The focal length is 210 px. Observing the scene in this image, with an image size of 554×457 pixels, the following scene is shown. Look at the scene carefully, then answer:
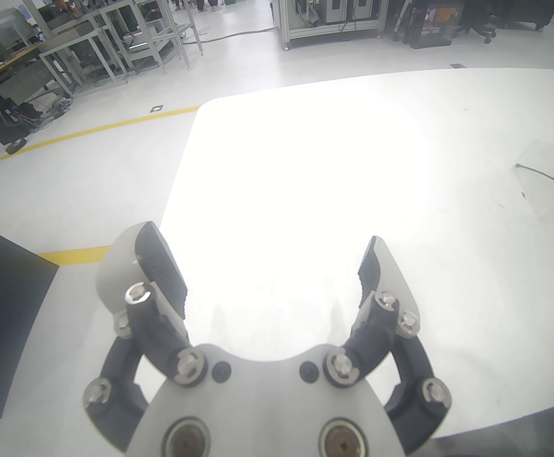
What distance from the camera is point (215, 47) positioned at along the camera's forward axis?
2.91 m

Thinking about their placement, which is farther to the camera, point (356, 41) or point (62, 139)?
point (356, 41)

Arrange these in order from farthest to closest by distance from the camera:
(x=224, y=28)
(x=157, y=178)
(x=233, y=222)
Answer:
(x=224, y=28), (x=157, y=178), (x=233, y=222)

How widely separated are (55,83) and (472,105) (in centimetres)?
487.7

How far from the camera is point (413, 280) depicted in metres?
0.20

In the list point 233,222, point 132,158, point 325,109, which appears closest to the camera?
point 233,222

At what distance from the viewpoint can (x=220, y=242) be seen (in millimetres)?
260

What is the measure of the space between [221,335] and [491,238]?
31.0 cm

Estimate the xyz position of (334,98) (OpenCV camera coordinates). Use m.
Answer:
(0.136, -0.271, 0.422)

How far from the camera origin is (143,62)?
2976 mm

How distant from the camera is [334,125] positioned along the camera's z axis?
0.37m

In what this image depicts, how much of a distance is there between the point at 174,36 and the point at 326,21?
5.925ft

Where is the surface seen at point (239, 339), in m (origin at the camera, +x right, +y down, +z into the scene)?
(-0.027, 0.106, 0.195)

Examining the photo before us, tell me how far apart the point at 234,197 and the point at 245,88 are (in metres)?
2.21

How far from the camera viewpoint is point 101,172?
162.1 centimetres

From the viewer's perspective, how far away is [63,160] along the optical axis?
6.025ft

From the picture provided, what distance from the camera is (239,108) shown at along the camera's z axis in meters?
0.45

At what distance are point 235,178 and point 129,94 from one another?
309.2 cm

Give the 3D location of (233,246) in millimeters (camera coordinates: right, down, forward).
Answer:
(-44, 22, 256)

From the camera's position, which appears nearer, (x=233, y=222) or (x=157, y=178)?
(x=233, y=222)

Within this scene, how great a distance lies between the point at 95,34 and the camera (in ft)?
7.29

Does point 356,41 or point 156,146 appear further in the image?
point 356,41

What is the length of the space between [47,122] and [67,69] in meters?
1.04
